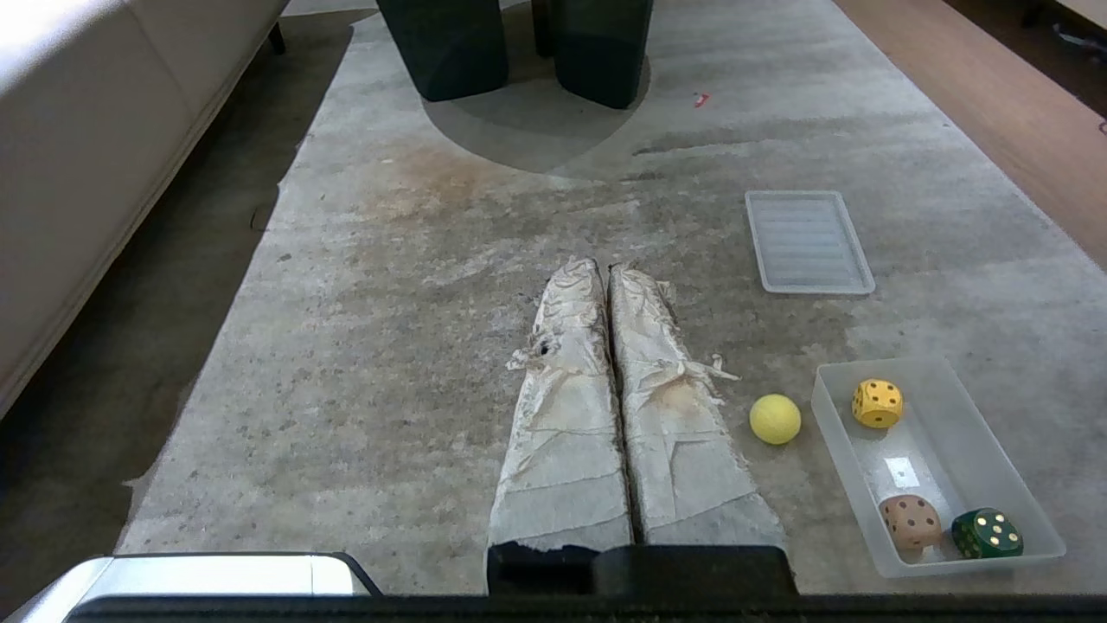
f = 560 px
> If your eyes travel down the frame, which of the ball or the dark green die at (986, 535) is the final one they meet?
the dark green die
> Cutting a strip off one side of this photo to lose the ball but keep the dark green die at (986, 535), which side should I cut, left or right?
left
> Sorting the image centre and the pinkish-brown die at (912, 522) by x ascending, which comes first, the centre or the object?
the centre
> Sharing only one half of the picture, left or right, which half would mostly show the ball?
right
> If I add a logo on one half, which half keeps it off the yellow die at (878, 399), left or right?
left
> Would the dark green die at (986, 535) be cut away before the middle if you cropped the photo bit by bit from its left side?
no
